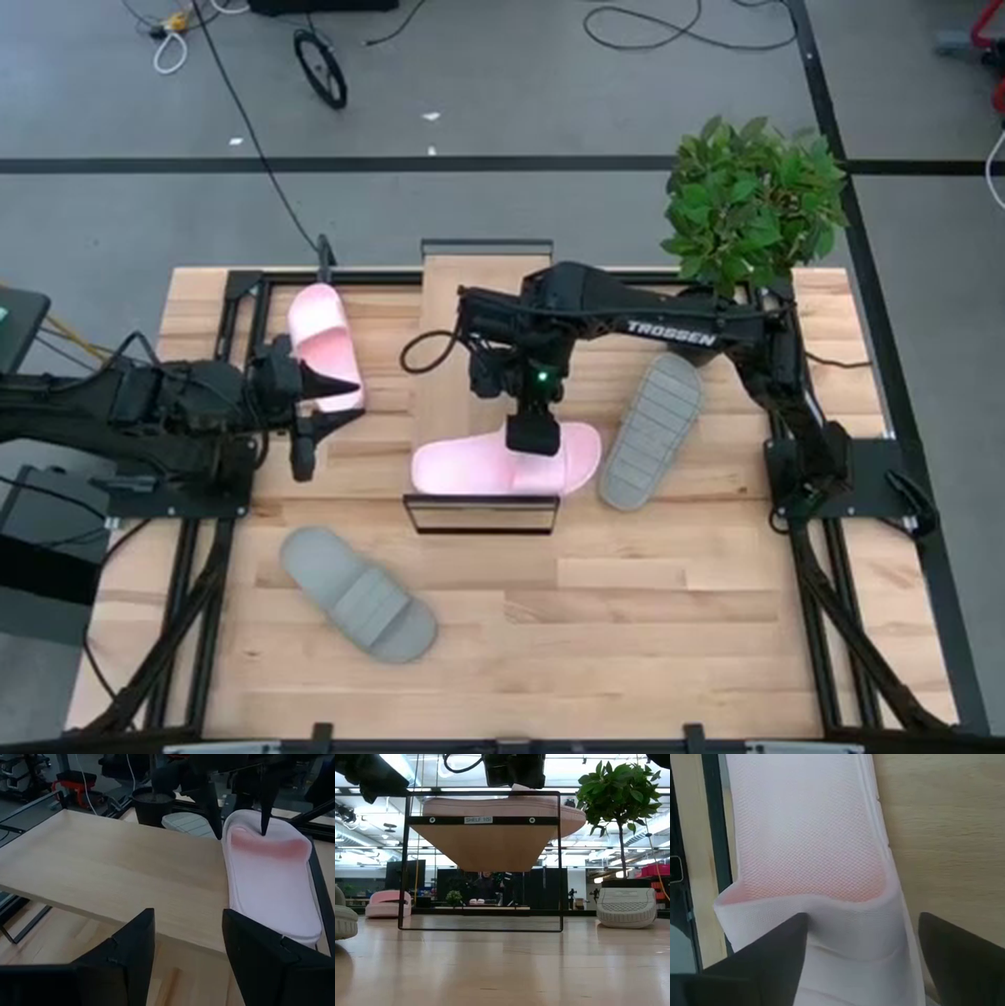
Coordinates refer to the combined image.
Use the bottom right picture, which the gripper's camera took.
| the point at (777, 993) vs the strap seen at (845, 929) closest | point at (777, 993) |
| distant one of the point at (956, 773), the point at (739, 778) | point at (739, 778) |
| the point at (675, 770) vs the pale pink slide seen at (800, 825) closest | pale pink slide seen at (800, 825) |
